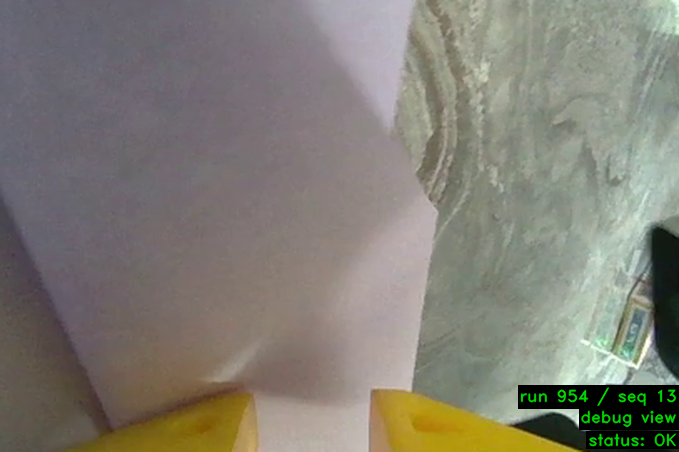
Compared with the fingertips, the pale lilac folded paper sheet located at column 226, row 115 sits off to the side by 10 millimeters to the left.
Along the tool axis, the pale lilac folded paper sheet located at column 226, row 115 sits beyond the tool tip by 5 millimeters.
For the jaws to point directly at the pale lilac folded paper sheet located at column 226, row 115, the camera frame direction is up.
